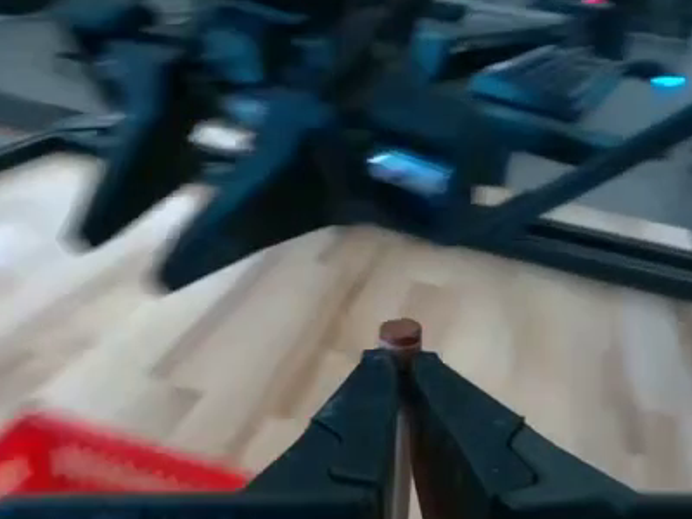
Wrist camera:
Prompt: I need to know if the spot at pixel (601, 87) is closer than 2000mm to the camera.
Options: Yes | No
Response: Yes

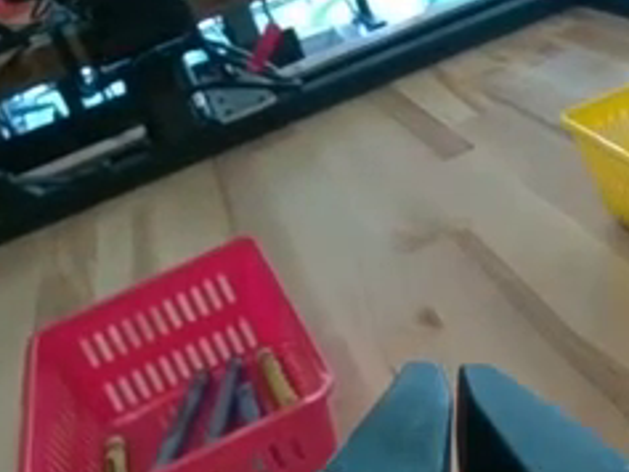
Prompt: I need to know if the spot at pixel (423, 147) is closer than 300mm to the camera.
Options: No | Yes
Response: No

